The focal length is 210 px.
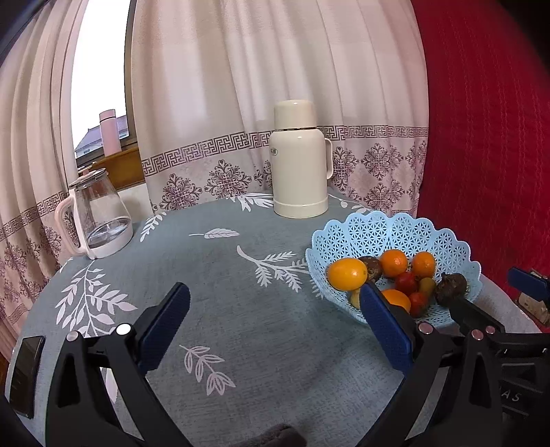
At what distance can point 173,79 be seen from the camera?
463 mm

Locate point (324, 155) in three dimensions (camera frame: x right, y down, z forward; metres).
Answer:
(0.109, -0.149, 0.423)

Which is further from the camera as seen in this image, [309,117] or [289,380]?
[309,117]

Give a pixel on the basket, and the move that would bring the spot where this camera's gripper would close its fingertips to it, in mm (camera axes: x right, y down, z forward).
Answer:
(378, 234), offset (160, -22, 162)

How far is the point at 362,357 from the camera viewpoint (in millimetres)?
154

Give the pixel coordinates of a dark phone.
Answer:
(26, 375)

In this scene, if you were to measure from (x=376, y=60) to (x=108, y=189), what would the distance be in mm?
989

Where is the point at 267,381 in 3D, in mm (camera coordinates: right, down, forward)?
(-5, 136, 147)

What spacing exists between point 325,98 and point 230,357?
2.288 ft

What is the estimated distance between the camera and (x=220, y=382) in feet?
0.484

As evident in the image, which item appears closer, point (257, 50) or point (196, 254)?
point (196, 254)

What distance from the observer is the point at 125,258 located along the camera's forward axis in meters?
0.351

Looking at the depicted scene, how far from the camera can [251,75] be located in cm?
53.1

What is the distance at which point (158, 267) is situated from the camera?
319 mm

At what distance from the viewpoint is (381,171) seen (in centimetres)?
74.7

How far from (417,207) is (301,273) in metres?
1.034

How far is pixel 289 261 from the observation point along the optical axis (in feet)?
1.007

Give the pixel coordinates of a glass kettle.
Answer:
(96, 220)

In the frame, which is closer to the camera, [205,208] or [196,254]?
[196,254]

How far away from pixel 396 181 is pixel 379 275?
79.4 centimetres
